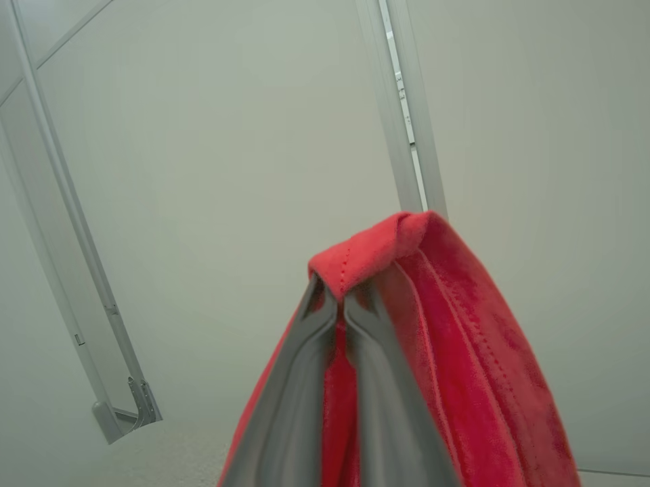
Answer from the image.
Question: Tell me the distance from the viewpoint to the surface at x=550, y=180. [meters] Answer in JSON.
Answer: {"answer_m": 0.486}

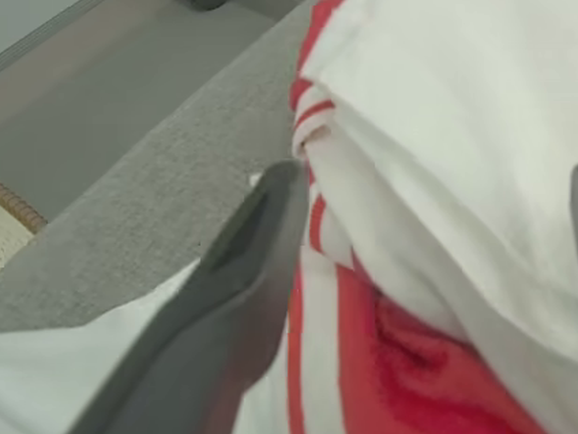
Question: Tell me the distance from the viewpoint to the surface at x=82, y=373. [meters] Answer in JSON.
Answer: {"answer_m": 0.172}

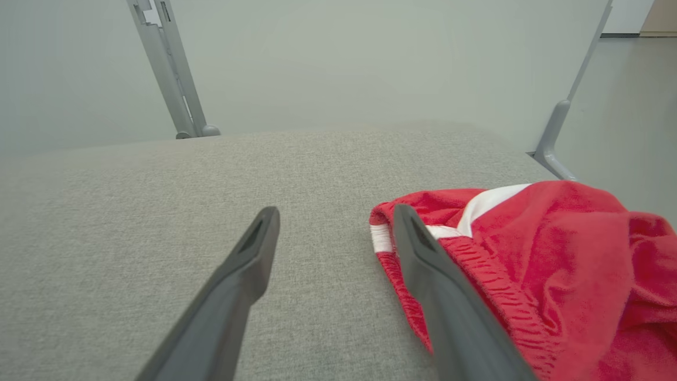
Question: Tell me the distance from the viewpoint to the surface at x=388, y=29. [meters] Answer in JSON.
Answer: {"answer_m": 0.608}

